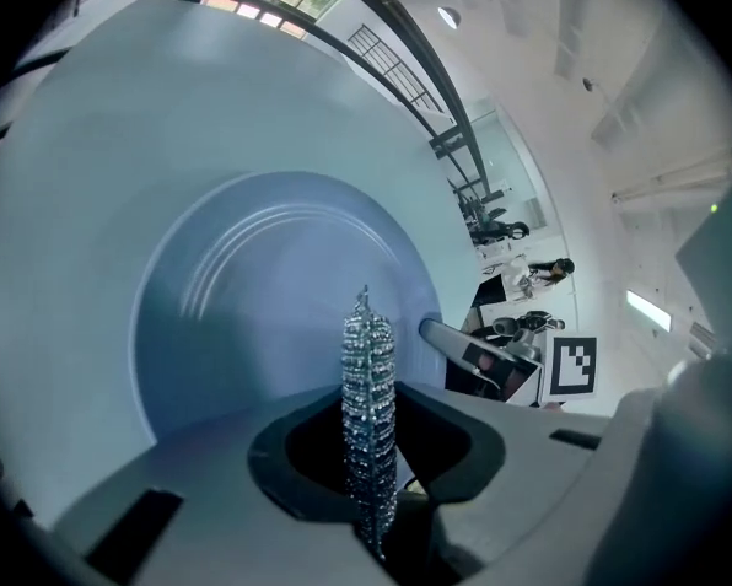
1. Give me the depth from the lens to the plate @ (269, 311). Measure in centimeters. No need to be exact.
11
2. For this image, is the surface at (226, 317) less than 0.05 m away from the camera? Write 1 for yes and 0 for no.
0
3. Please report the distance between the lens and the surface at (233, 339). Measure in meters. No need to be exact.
0.09
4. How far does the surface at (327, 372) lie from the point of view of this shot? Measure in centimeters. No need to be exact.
13
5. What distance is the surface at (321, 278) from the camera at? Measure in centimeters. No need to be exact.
14
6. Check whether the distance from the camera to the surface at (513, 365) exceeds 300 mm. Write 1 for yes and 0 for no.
0
